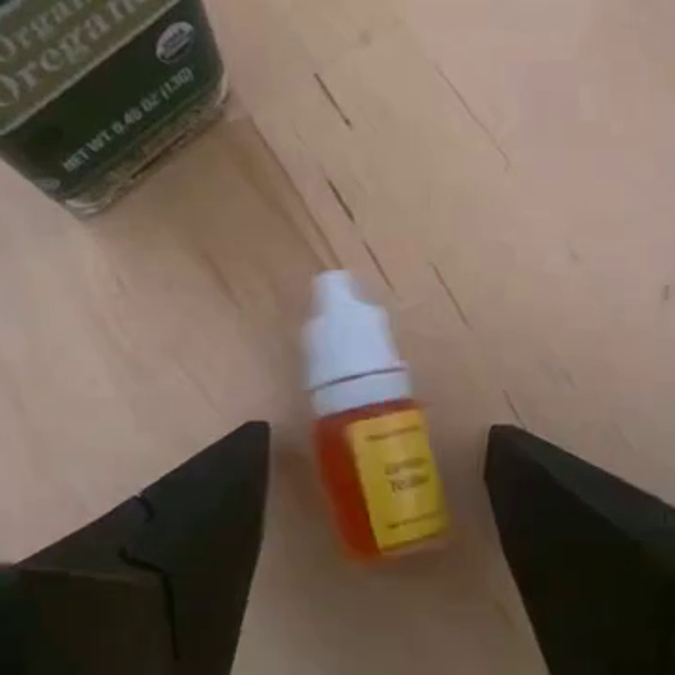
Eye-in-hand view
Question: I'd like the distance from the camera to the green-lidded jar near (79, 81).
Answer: Estimated at 89 millimeters.

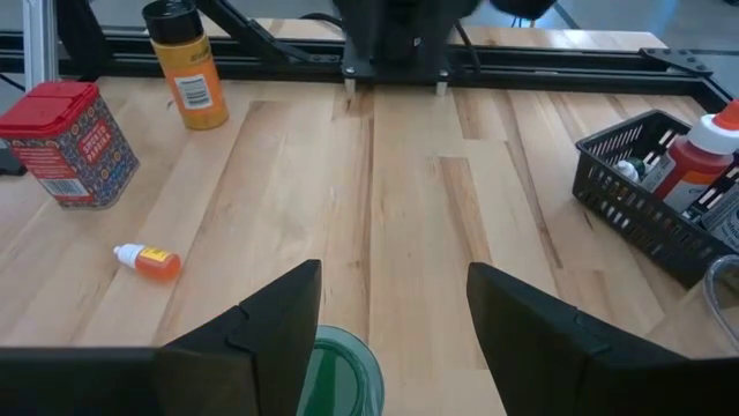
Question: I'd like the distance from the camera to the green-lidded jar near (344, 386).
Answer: Estimated at 122 millimeters.

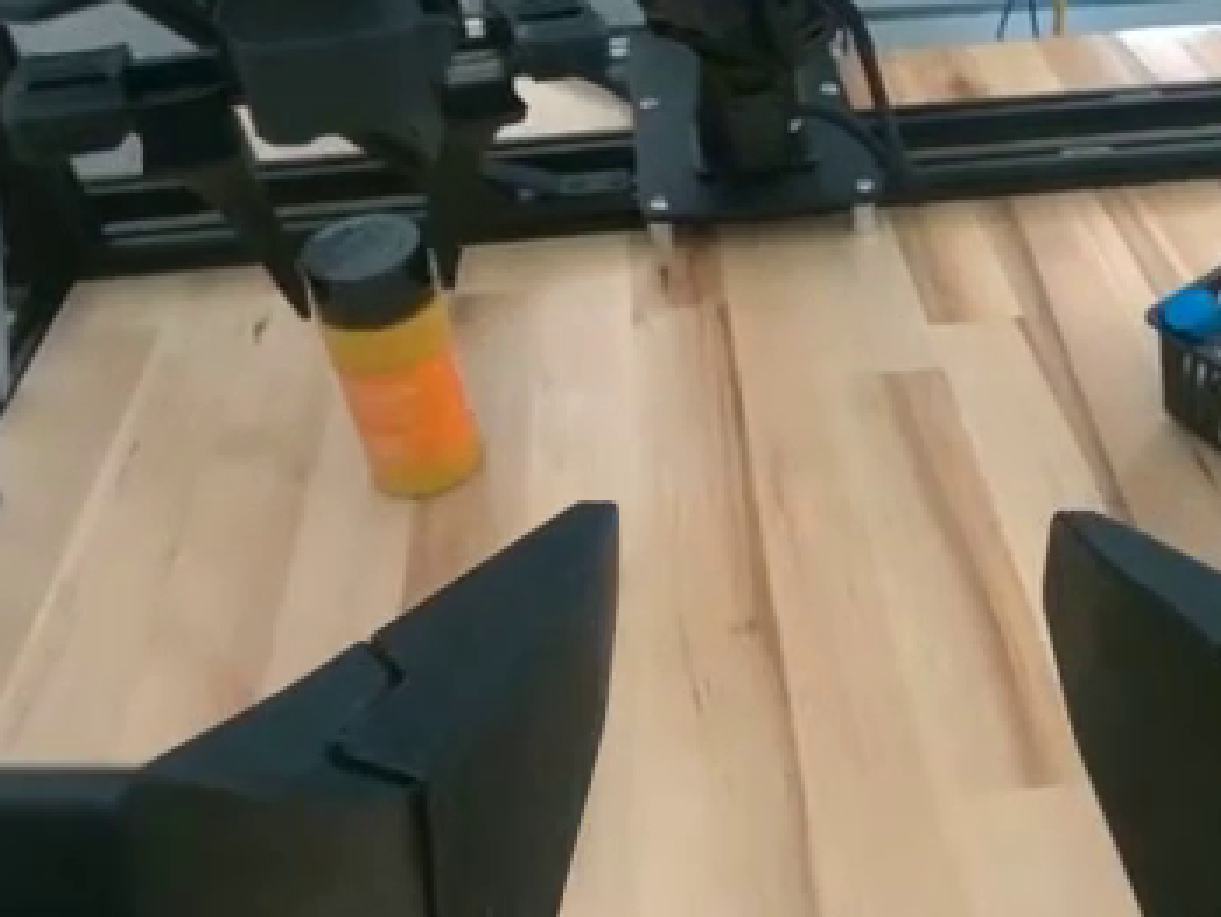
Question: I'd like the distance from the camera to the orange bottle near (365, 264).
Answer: Estimated at 405 millimeters.

